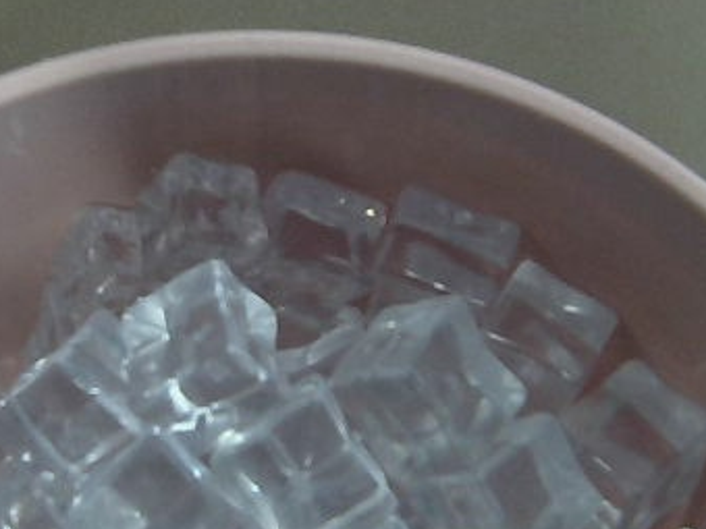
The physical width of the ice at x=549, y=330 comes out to 0.8 in.
